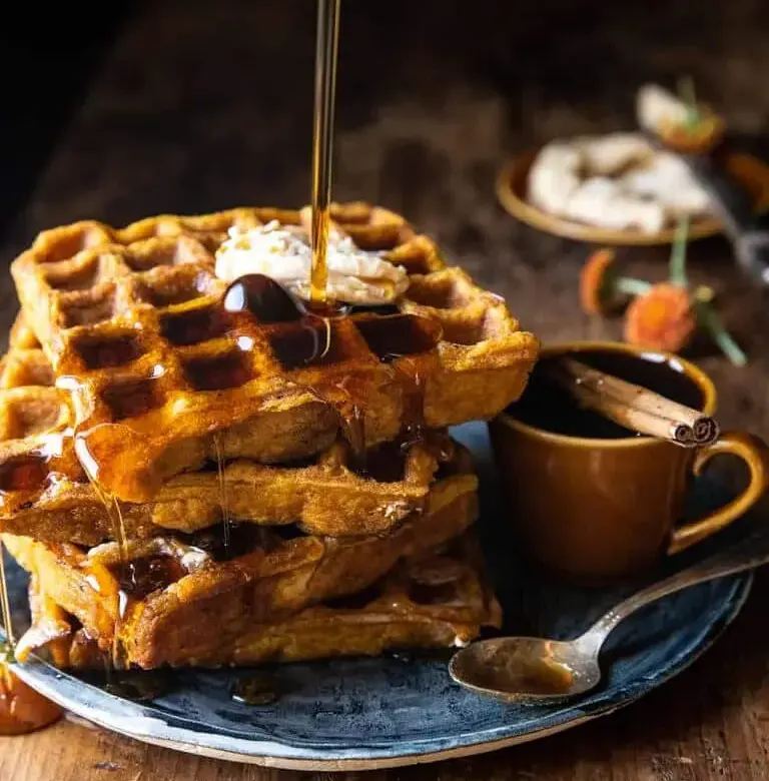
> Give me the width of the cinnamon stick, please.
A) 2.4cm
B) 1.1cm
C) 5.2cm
B
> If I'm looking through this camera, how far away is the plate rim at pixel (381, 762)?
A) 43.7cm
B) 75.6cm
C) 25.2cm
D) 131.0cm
A
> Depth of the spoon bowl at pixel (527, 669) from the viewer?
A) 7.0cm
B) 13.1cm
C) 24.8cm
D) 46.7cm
D
